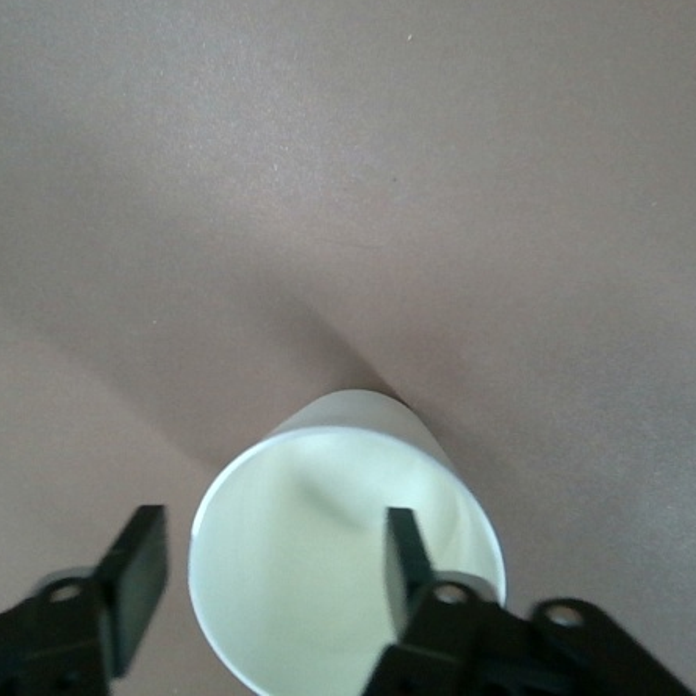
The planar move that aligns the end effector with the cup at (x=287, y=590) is 0.3 centimetres right and 2.1 centimetres down.
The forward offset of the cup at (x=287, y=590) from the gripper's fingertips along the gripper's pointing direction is 2.1 centimetres.
